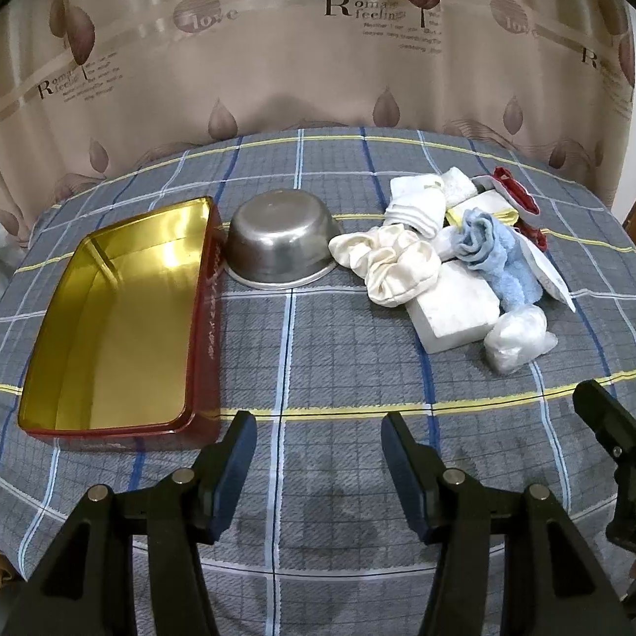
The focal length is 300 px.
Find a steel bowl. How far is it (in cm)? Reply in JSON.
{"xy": [279, 248], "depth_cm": 24.8}
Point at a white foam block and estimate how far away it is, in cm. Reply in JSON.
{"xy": [456, 312], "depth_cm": 20.7}
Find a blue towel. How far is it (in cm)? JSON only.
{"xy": [495, 248], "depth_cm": 20.4}
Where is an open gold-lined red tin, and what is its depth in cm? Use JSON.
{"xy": [117, 317], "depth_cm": 25.4}
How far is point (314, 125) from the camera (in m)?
0.433
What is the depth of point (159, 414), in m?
0.202
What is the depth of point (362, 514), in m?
0.158
